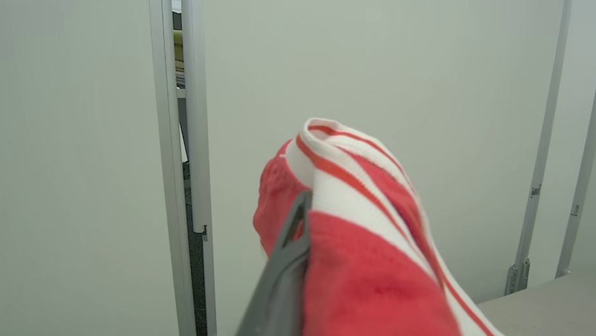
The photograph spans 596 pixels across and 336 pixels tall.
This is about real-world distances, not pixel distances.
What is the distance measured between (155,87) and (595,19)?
1.066m

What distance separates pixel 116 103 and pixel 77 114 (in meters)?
0.057

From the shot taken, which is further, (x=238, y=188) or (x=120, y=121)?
(x=238, y=188)

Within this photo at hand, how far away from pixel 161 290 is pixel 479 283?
0.948 m

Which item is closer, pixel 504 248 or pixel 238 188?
pixel 238 188

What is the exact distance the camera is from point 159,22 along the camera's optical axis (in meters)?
0.514

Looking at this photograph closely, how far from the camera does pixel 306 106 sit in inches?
24.40

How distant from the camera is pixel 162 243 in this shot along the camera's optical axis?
1.925 feet

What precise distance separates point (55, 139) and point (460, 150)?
841mm

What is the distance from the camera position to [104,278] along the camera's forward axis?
1.834ft

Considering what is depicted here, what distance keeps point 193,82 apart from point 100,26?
0.145m

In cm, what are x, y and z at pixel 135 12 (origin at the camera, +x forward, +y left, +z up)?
(50.0, 24.6, 23.5)

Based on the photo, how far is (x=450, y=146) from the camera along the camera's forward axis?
781mm

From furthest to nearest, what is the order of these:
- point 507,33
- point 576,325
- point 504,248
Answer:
point 504,248, point 507,33, point 576,325

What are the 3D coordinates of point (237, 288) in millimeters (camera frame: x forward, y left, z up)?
(665, 128, -254)

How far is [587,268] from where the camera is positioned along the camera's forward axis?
81.2 centimetres

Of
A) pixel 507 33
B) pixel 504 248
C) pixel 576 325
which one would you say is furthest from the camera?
pixel 504 248

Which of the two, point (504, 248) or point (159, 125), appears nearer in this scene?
point (159, 125)

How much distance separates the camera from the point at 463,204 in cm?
84.7

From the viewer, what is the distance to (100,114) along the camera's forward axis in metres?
0.510

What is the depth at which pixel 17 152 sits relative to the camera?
1.568ft

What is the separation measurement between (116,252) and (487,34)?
0.918 m

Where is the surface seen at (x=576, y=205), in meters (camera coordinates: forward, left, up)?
(0.836, -0.810, -0.106)
